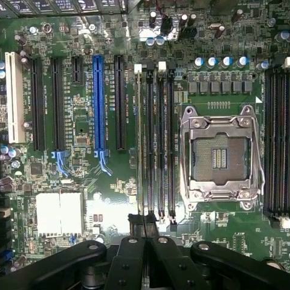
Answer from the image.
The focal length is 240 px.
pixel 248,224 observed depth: 24.1 centimetres
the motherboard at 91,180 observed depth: 23.7 centimetres
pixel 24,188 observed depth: 23.5 centimetres
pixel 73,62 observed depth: 22.5 centimetres
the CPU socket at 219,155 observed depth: 23.5 centimetres
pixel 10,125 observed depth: 21.8 centimetres
